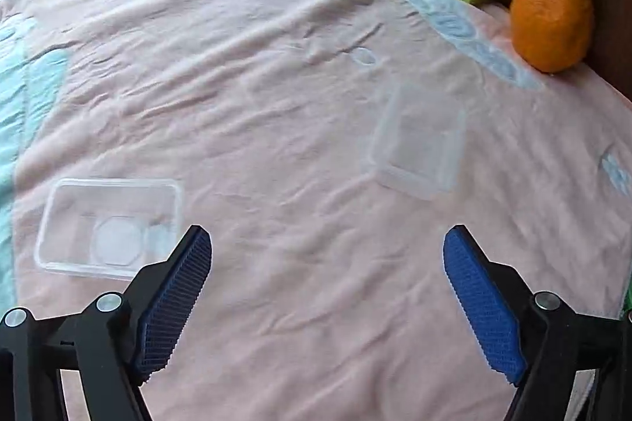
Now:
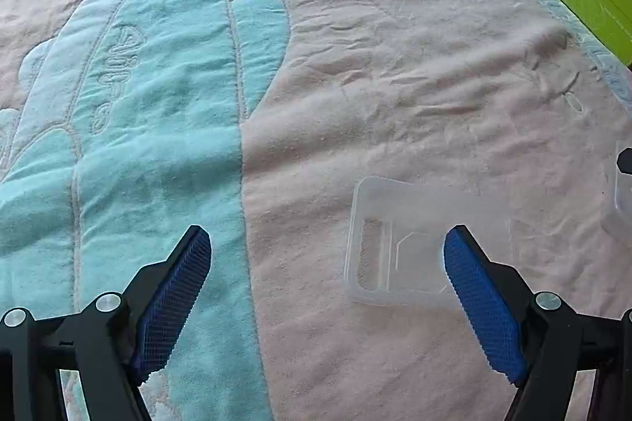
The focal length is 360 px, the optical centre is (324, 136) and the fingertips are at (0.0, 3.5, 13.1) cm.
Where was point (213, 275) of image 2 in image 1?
out of view
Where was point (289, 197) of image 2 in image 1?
[35, 205]
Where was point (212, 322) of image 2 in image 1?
out of view
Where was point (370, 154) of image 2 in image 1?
[94, 162]
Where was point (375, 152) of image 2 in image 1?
[99, 159]
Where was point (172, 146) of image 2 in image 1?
out of view
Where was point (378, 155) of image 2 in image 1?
[100, 161]
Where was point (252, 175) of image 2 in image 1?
[20, 193]
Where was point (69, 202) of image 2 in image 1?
out of view
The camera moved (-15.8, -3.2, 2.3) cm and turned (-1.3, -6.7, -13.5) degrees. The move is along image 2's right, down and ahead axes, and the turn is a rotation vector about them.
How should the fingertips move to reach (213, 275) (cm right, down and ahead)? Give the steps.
Same point in image 1: out of view, so can't triangulate
Depth by eye ~ 14.8 cm
Right of the camera ~ -5.0 cm
Down from the camera ~ 6.3 cm
From the fingertips = (right, down, depth) - fingertips = (-5.0, 6.3, 14.8) - (0.0, 3.5, 13.1) = (-5.0, 2.8, 1.7) cm
Would the fingertips close on that exact spot? no
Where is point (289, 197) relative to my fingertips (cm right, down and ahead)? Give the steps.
Same point in image 1: (35, 205)
Lens distortion: too large to triangulate
Depth by eye ~ 17.8 cm
Right of the camera = (x - centre x) * depth / focal length = (289 - 324) * 17.8 / 360 = -1.7 cm
Down from the camera = (y - centre y) * depth / focal length = (197 - 136) * 17.8 / 360 = 3.0 cm
From the fingertips = (right, down, depth) - fingertips = (-1.7, 3.0, 17.8) - (0.0, 3.5, 13.1) = (-1.7, -0.5, 4.7) cm
Would the fingertips close on that exact spot? no
